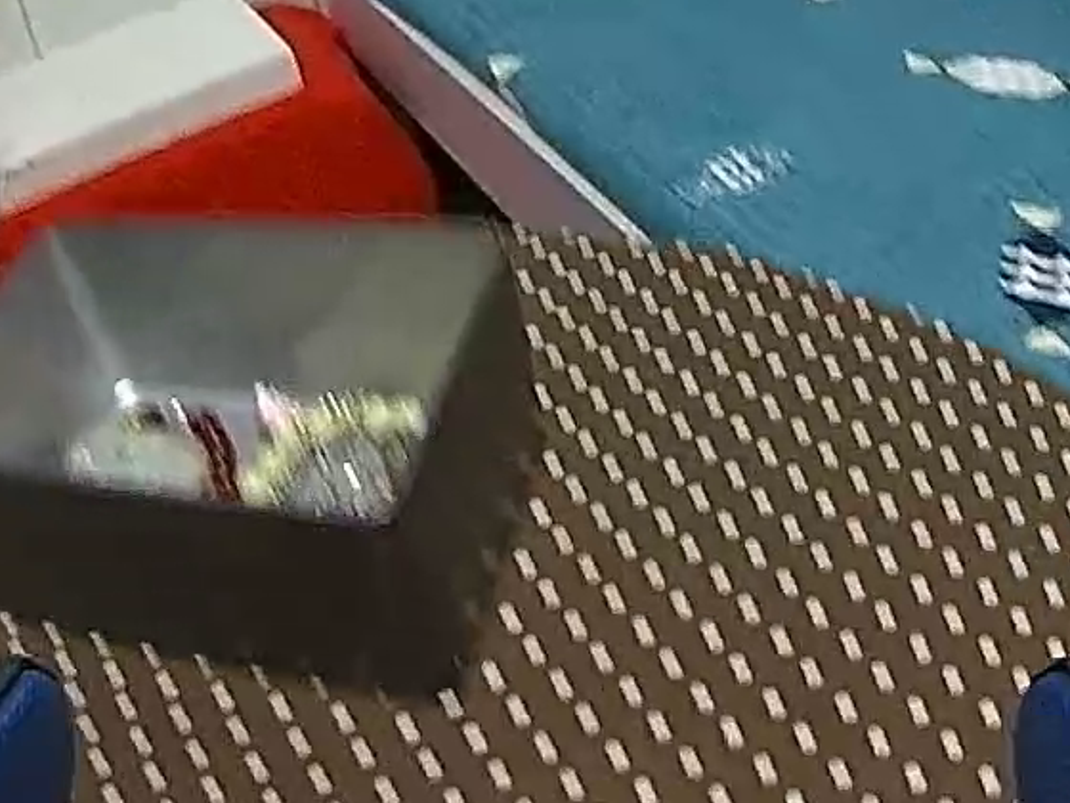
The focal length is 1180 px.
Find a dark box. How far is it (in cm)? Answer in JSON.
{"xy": [90, 314], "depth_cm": 33.9}
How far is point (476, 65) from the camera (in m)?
1.148
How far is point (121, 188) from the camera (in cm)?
121.3
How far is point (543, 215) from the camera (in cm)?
109.0
